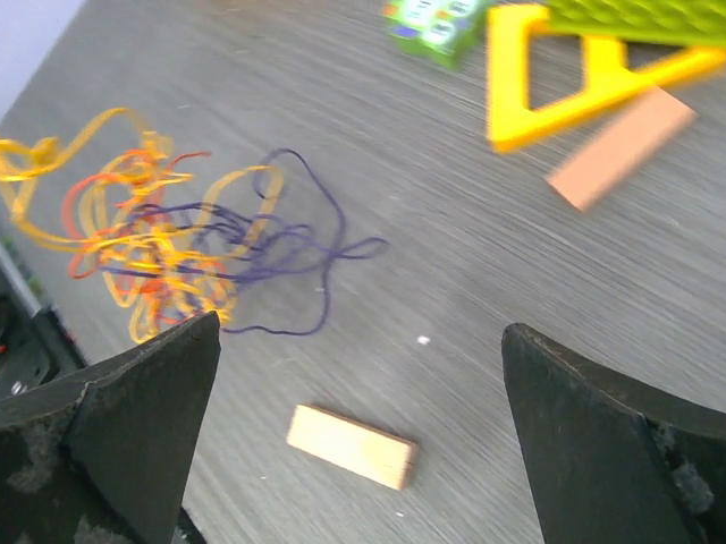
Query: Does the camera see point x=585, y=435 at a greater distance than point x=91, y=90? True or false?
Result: False.
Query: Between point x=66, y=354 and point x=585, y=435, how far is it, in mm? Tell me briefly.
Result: Looks like 440 mm.
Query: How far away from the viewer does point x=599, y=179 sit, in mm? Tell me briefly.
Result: Looks like 259 mm.
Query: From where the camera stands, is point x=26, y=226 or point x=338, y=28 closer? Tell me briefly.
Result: It looks like point x=338, y=28 is nearer.
